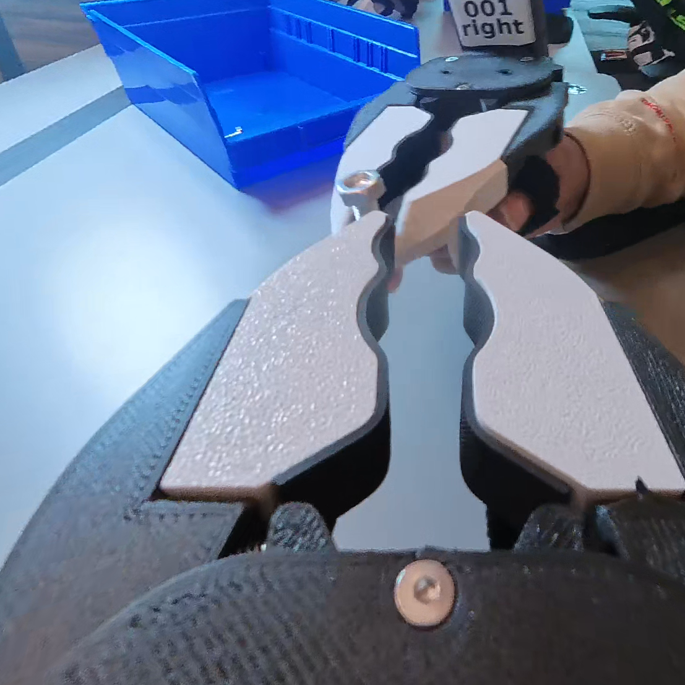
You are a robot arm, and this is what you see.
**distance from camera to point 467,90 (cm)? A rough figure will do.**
The depth is 20 cm.

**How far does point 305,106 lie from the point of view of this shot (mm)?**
Approximately 545 mm.

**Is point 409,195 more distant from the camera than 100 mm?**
Yes.

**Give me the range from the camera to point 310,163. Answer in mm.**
It's about 446 mm away.

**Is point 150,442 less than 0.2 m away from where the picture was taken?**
Yes.

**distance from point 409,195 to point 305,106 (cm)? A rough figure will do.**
Somewhere around 45 cm.

